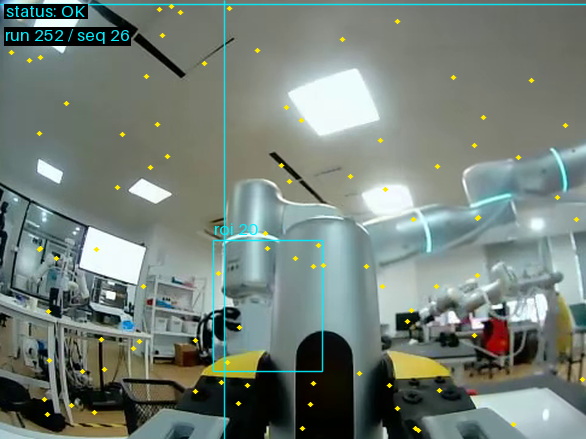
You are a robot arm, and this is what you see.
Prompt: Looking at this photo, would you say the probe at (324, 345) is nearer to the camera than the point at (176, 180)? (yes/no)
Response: Yes

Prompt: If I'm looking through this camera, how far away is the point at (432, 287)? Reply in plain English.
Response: Relative to the camera, the point at (432, 287) sits at a depth of 413 cm.

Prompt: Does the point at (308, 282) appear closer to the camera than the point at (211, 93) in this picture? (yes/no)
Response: Yes

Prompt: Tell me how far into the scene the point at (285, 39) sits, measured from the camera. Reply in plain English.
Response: In camera coordinates, the point at (285, 39) has a depth of 148 cm.

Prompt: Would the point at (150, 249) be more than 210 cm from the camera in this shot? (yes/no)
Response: Yes

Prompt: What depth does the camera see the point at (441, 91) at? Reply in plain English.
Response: The distance from the camera to the point at (441, 91) comes out to 165 cm.

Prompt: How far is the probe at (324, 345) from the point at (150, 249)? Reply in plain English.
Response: The probe at (324, 345) and the point at (150, 249) sit about 509 cm from each other.

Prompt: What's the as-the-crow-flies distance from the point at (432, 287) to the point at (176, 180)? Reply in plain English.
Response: In the real scene, the point at (432, 287) and the point at (176, 180) are separated by 464 cm, point to point.

